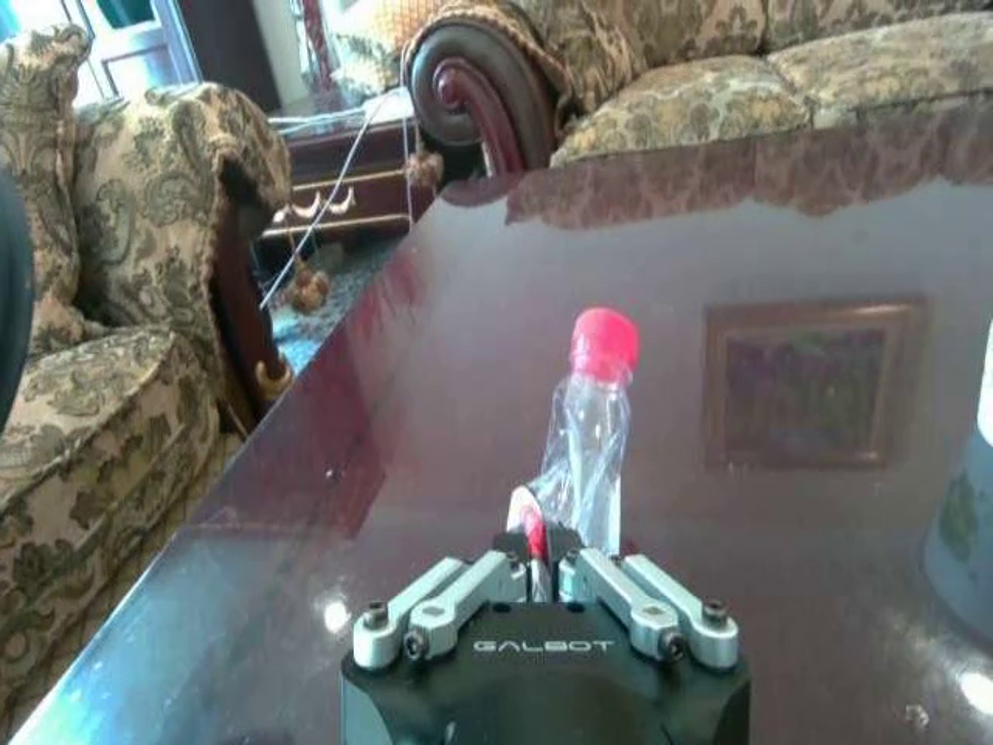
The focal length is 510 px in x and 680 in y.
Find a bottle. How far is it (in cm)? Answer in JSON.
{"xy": [577, 488], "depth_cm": 20.5}
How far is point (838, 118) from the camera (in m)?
0.950
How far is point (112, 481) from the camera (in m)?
0.626
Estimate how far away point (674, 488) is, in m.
0.273
